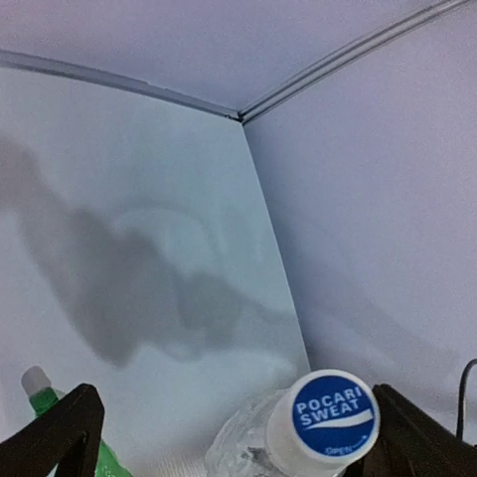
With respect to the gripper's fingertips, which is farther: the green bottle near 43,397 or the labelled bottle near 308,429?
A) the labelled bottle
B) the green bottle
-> B) the green bottle
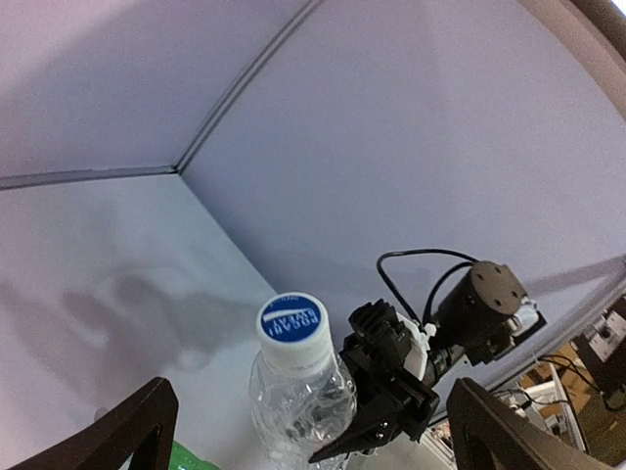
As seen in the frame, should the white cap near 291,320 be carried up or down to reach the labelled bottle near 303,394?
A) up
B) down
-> B) down
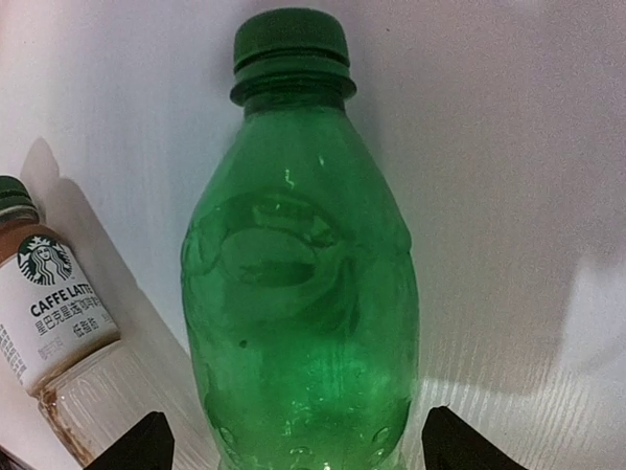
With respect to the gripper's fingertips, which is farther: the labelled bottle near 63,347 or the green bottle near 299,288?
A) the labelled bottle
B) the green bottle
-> A) the labelled bottle
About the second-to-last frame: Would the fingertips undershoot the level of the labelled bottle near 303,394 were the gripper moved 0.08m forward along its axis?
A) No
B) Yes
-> A) No
